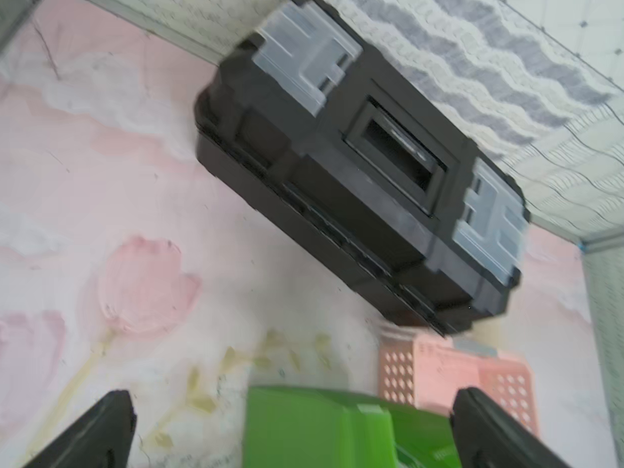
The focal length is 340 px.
- how wide the black toolbox at pixel (324, 138) is in centimeters? Round it. Spell it out.
- twenty-four centimetres
- From where this photo was taken, how far away is the black toolbox at pixel (324, 138) in centimeters? Round it. Spell it out.
- thirty-five centimetres
- How long do you think the black toolbox at pixel (324, 138) is in centimeters? Round it. Spell it out.
- thirty-nine centimetres
